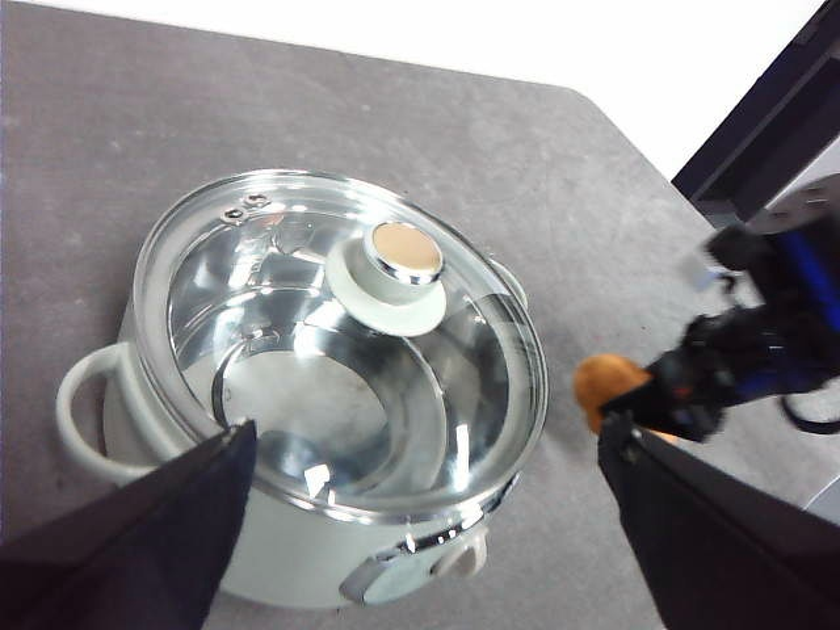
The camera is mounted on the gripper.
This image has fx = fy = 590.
Is the lid at x=343, y=341 to the gripper's left or to its right? Answer: left
How far ahead along the tool axis is the lid at x=343, y=341 from the TCP? Report lengths in cm. Digits only. Answer: 29.0
